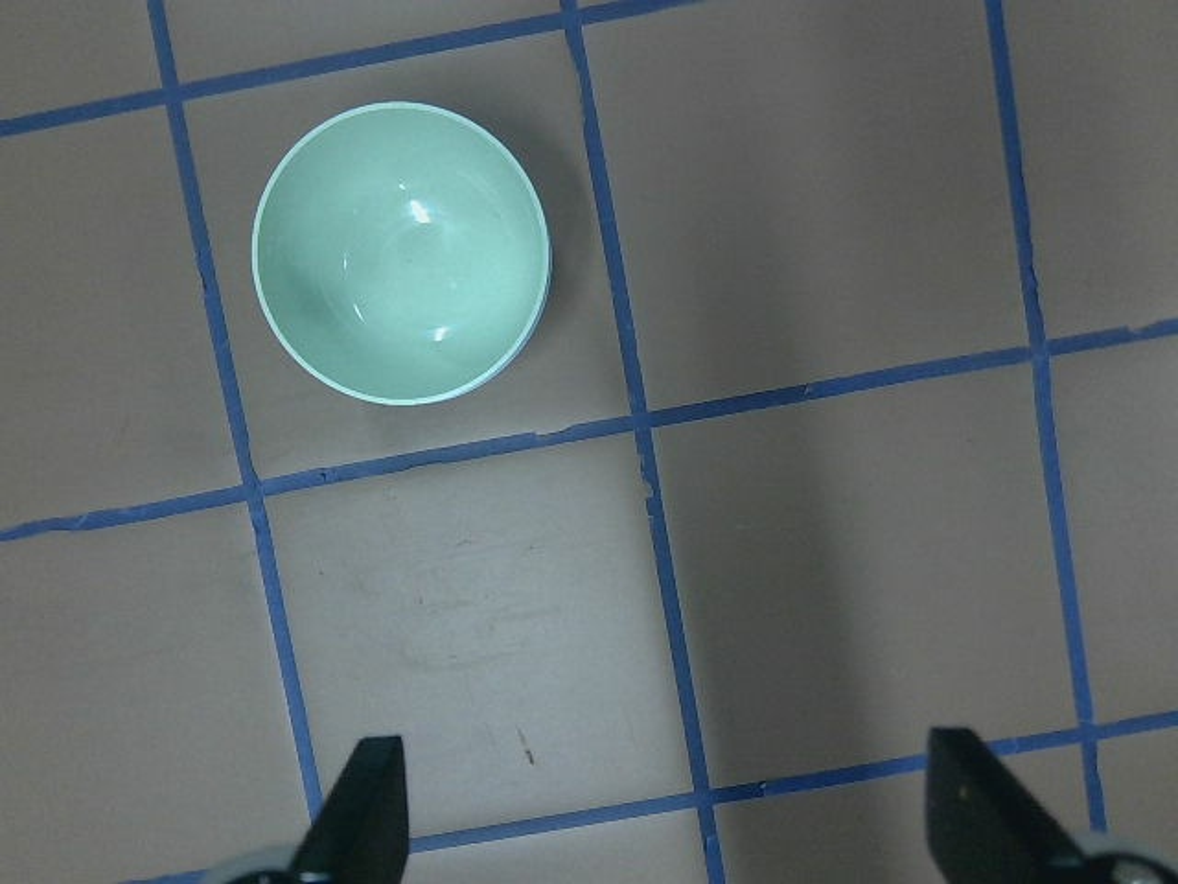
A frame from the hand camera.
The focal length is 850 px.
The breadth of the green bowl is about 0.151 m.
